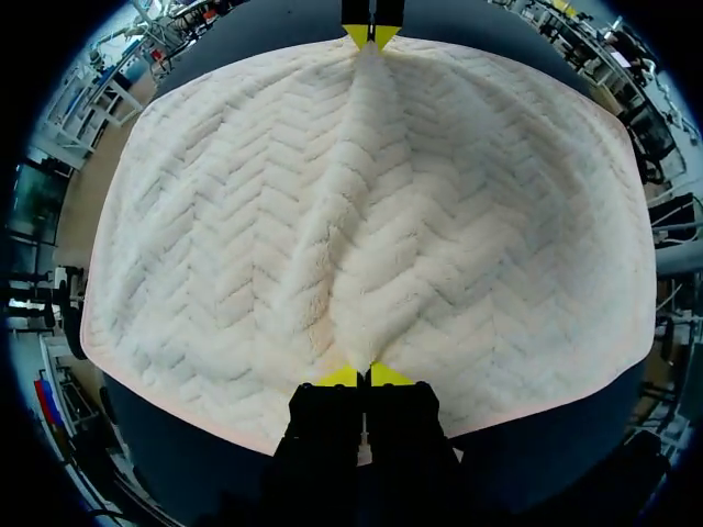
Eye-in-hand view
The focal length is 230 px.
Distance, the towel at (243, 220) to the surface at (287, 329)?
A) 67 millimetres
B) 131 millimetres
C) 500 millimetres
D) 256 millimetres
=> A) 67 millimetres
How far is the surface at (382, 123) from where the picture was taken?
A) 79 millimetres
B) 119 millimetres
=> B) 119 millimetres
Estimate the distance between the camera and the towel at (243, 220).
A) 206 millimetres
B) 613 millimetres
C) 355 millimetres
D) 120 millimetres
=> D) 120 millimetres
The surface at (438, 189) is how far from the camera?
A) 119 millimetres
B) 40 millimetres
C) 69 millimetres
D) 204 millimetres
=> A) 119 millimetres
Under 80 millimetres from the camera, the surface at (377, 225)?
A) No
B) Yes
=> A) No
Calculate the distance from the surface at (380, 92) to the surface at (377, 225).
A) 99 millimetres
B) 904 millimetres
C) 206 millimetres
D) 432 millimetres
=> A) 99 millimetres
